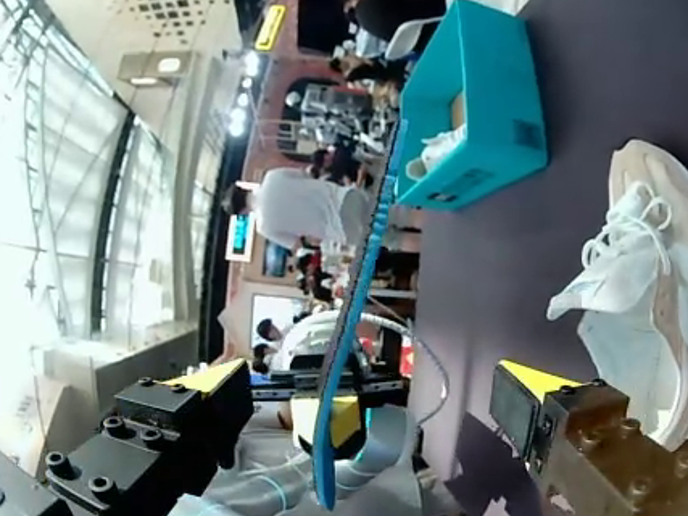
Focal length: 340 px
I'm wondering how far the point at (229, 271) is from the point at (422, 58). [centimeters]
714.2

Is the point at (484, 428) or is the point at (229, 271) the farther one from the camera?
point at (229, 271)

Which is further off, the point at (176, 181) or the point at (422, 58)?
point at (176, 181)

